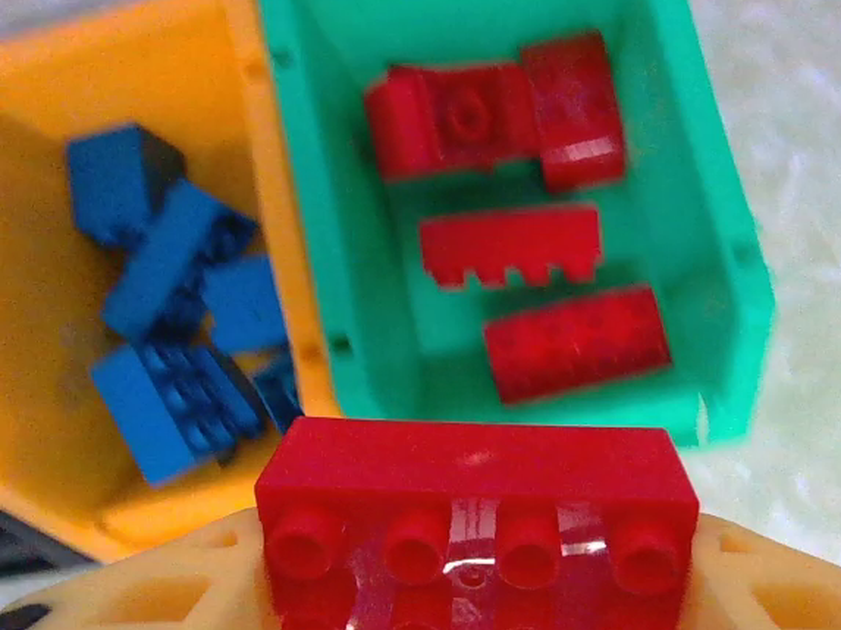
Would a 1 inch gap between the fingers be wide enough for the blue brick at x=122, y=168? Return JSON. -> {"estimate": false}
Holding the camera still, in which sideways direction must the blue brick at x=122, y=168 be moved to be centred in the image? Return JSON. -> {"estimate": "right"}
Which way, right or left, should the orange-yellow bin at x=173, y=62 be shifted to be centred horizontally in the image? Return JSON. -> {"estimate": "right"}
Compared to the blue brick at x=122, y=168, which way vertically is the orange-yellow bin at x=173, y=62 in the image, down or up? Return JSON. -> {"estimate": "up"}
